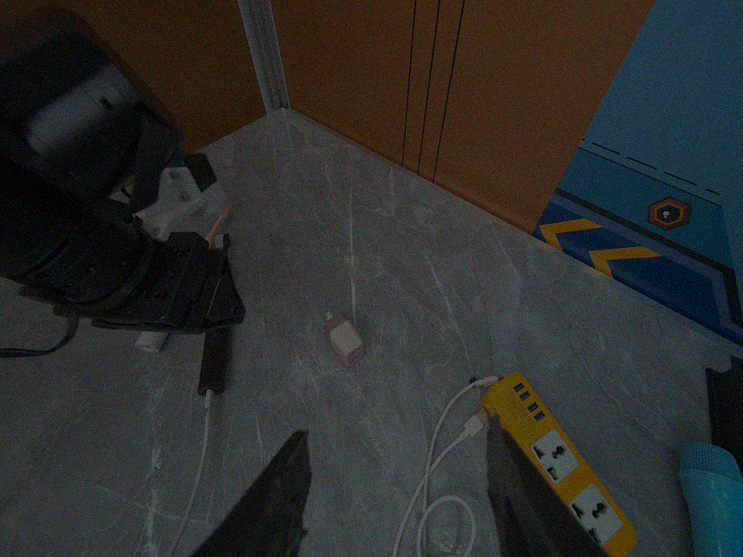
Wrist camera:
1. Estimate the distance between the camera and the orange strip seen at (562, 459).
31.0cm.
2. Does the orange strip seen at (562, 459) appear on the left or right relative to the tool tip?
Right.
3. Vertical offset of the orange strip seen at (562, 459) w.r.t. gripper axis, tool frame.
20.9cm down.
